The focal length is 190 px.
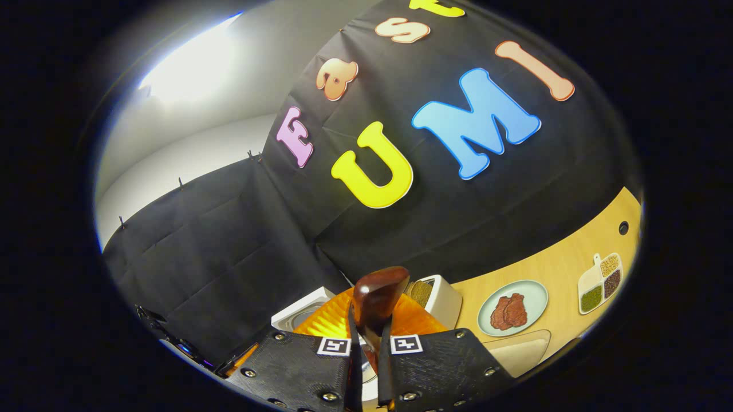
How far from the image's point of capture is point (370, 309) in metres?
0.08

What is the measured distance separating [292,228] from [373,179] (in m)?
0.47

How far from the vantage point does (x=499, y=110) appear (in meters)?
0.34

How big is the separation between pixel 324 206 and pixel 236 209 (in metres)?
0.62

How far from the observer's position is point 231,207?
2.998ft

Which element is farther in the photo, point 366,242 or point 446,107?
point 366,242

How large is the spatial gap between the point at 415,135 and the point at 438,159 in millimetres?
116

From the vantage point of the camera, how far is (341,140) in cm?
68.5

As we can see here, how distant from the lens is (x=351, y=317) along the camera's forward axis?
9.2cm

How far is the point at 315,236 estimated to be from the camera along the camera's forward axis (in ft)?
2.89

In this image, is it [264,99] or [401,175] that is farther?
[264,99]

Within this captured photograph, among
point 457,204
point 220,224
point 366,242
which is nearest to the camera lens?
point 457,204

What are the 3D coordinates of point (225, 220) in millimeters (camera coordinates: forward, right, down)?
(910, -899, 77)

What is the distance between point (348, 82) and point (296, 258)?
0.95 meters

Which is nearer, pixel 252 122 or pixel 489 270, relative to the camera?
pixel 489 270

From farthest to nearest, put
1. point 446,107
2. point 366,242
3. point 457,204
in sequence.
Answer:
point 366,242 → point 457,204 → point 446,107

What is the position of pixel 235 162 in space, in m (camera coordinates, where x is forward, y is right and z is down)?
(0.930, -0.856, -0.348)

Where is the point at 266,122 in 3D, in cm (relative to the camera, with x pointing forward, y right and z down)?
(189.7, -133.1, -131.0)

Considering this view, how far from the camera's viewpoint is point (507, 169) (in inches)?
15.83

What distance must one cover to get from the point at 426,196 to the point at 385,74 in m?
0.53

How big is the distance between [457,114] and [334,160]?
506mm

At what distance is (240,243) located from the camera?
0.90 metres

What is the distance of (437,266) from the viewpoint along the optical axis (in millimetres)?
658
